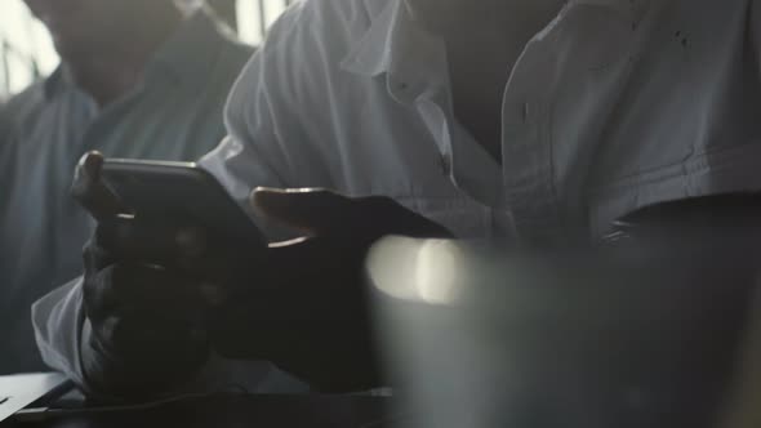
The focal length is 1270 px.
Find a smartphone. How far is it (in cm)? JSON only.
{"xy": [179, 197], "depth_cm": 84.8}
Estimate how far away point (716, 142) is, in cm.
93.0
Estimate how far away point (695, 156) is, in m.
0.94
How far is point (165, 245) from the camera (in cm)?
82.5
